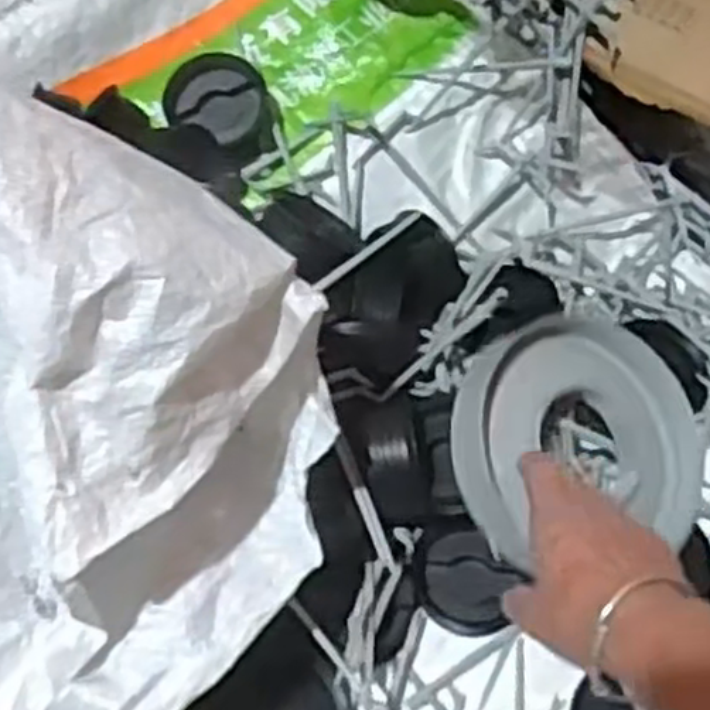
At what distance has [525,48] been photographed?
759 mm

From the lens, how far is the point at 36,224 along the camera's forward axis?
425 millimetres

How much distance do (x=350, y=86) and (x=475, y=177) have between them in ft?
0.38

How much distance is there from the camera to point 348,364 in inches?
26.46

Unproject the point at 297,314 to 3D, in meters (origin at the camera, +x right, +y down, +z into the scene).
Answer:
(-0.027, -0.019, 0.493)

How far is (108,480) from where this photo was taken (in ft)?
1.52

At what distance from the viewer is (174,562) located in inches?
21.20

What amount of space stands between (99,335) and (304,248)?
26.1 centimetres

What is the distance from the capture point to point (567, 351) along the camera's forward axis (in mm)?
661

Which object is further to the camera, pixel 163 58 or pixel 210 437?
pixel 163 58

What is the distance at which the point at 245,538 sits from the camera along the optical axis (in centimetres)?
56.4

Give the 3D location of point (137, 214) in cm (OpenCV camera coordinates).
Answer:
(-9.6, -6.2, 45.1)

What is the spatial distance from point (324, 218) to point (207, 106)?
120mm

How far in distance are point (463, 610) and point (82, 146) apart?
395mm

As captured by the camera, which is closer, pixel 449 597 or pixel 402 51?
pixel 449 597

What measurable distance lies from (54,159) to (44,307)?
2.55 inches

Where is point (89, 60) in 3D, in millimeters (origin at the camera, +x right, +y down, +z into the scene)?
(-194, -216, 738)

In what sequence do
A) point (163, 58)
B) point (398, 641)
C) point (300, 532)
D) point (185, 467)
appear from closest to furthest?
1. point (185, 467)
2. point (300, 532)
3. point (398, 641)
4. point (163, 58)

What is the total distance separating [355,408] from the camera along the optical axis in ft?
2.15

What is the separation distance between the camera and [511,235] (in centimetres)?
78.2

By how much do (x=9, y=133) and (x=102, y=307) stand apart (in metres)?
0.08

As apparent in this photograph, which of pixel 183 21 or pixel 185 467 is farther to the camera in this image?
pixel 183 21

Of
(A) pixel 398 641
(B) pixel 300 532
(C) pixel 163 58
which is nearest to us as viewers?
(B) pixel 300 532
